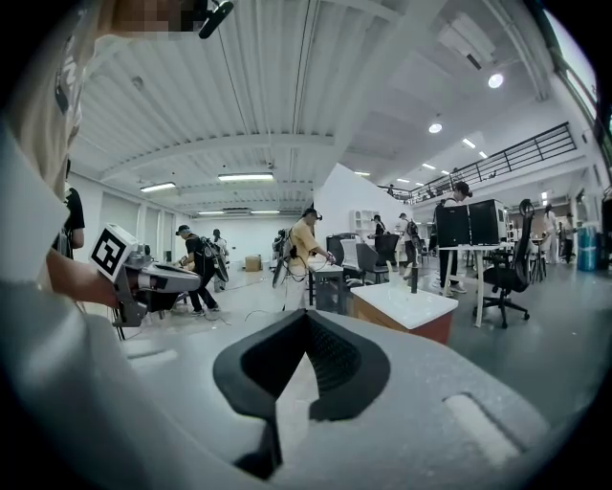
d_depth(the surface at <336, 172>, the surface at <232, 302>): 1.53 m
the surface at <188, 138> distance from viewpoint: 1.64 m
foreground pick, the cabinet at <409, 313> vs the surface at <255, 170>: the cabinet at <409, 313>
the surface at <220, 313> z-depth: 2.17 m
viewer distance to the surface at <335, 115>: 1.57 m
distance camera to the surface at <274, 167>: 2.35 m
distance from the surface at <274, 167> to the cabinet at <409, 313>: 2.64 m
